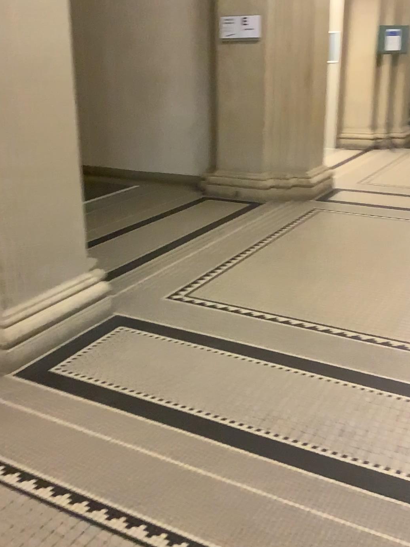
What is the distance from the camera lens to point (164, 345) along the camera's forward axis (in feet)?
11.1

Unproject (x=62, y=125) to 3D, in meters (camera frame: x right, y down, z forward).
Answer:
(-0.74, -0.77, 3.24)

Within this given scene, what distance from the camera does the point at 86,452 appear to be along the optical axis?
8.20 ft

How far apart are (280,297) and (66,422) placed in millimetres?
1737

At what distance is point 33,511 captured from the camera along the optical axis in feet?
7.19

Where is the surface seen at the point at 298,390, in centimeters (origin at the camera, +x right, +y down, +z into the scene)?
(43, 54, 296)

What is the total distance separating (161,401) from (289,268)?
1.91 metres

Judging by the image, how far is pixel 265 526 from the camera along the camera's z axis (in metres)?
2.11

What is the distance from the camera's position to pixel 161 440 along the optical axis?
2.58 metres

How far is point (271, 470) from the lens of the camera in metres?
2.41

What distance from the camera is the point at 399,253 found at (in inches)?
186

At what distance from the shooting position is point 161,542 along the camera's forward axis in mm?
2056

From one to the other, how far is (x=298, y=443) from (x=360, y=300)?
5.17ft

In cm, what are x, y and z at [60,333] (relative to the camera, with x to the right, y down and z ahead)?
(-77, 32, 341)

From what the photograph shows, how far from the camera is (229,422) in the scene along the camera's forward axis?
2697 millimetres
